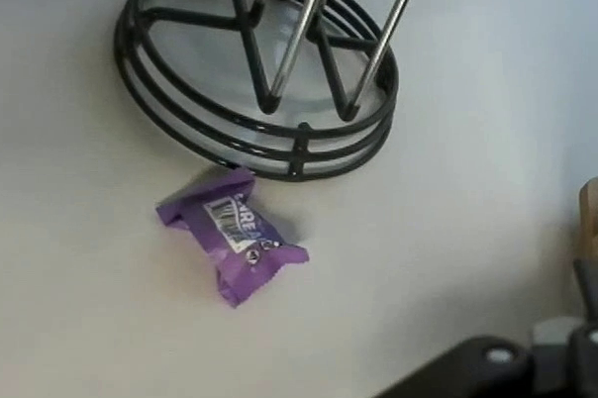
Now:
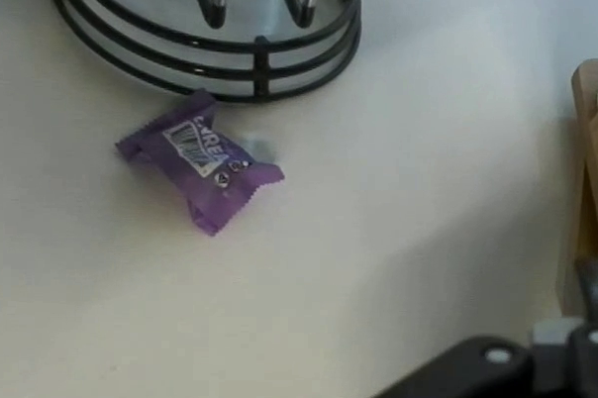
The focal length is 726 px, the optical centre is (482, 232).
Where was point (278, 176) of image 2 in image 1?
[303, 258]
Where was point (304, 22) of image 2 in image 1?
[347, 116]
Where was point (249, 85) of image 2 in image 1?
[284, 165]
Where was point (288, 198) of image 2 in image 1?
[309, 279]
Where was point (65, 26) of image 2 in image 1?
[124, 88]
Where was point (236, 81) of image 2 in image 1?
[274, 160]
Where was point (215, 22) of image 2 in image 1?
[268, 108]
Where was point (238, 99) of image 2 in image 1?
[272, 176]
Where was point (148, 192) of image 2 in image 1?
[180, 258]
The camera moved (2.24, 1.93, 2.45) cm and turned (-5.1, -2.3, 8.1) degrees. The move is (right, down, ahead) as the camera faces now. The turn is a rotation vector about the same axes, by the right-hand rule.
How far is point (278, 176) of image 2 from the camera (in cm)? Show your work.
Same point in image 1: (303, 258)
Lens distortion: small
Without the rotation = (303, 258) rotated by (5.1, 2.3, -8.1) degrees = (335, 216)
Shift in x = 335 - 278 = 57 px
Pixels from centre = 335 - 482 = -147 px
Depth = (focal length × move right - pixels from centre × move ahead) / shift = (726 × 2.24 - (-147) × 2.45) / 57 = (1626.24 - (-360.15)) / 57 = 1986.39 / 57 = 34.8 cm
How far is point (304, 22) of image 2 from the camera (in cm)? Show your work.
Same point in image 1: (347, 116)
Lens distortion: small
Without the rotation = (347, 116) rotated by (5.1, 2.3, -8.1) degrees = (355, 68)
Shift in x = 355 - 304 = 51 px
Pixels from centre = 355 - 482 = -127 px
Depth = (focal length × move right - pixels from centre × move ahead) / shift = (726 × 2.24 - (-127) × 2.45) / 51 = (1626.24 - (-311.15)) / 51 = 1937.39 / 51 = 38.0 cm
